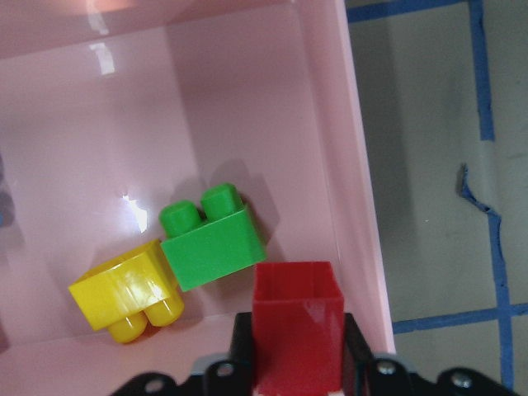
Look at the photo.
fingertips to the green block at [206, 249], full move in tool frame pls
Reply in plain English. Reaching the green block at [206, 249] means the fingers travel 52 millimetres to the left, 11 millimetres up and 103 millimetres forward.
